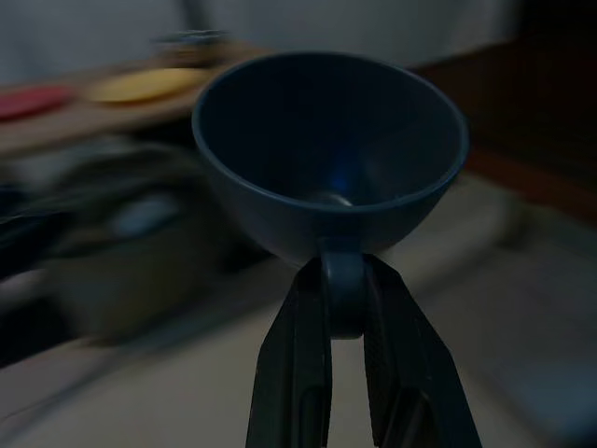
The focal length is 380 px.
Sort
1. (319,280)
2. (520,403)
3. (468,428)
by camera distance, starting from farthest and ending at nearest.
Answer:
(520,403) > (319,280) > (468,428)

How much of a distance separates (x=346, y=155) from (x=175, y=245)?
2.698ft

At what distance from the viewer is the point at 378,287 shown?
9.0 cm

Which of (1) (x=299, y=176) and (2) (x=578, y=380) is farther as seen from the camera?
(2) (x=578, y=380)

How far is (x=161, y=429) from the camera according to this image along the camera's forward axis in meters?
0.825

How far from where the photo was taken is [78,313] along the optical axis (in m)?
1.035

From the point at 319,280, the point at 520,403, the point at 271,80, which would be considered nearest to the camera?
the point at 319,280

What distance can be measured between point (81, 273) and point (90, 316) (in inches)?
6.56

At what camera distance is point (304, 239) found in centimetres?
10.9

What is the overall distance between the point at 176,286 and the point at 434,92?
3.072 ft

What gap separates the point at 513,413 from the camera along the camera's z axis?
2.635 ft

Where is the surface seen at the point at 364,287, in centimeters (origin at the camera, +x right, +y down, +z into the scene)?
(1.6, 1.7, 9.1)

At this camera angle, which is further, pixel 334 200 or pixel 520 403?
pixel 520 403

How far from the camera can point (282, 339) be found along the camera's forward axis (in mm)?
74

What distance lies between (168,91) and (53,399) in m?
0.799

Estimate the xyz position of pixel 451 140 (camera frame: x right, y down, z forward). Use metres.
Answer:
(0.051, -0.026, 0.126)

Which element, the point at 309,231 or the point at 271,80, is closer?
the point at 309,231

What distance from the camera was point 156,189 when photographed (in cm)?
95.3

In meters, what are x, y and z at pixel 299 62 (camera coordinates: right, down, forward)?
(0.000, -0.062, 0.152)

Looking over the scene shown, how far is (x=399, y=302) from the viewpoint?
0.280 feet

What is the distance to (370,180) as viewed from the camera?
0.170 metres
